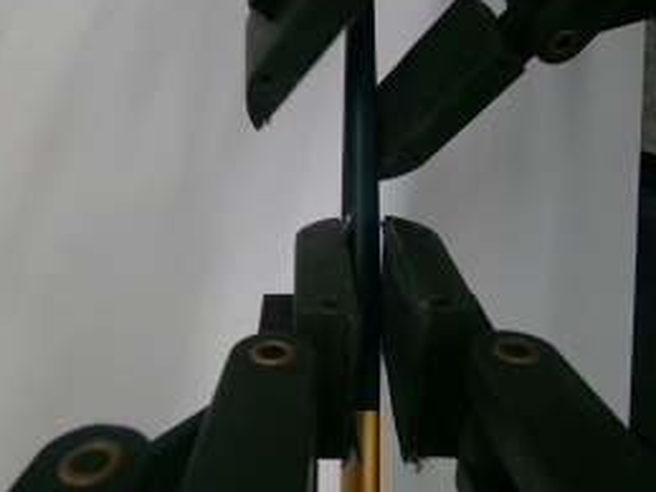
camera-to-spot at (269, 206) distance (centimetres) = 21.2
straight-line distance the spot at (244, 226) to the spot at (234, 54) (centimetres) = 7.7
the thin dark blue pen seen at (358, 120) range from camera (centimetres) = 9.6
